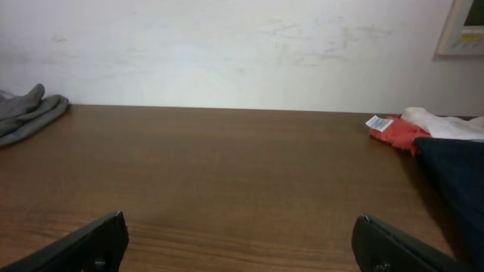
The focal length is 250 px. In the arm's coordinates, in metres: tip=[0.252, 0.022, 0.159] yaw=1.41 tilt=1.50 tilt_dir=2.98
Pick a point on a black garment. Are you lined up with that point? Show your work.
Black garment: pixel (451, 158)
Where the gripper would land if lowered straight down: below the image
Offset right in the image ≈ 0.316 m
Offset up in the image ≈ 0.243 m
Image right, in the arm's axes = (cos(yaw), sin(yaw)) = (cos(1.41), sin(1.41)) = (0.160, 0.987)
Image up, in the arm's axes = (-sin(yaw), cos(yaw)) = (-0.987, 0.160)
Move = offset right · image right + offset up · image up = 0.316 · (0.160, 0.987) + 0.243 · (-0.987, 0.160) = (-0.189, 0.351) m
New position = tip + move = (0.252, 0.022) + (-0.189, 0.351) = (0.063, 0.373) m
Length of the move = √((-0.189)² + 0.351²) = 0.399 m
Lined up (within 0.02 m)? 0.399 ≥ 0.02, so no
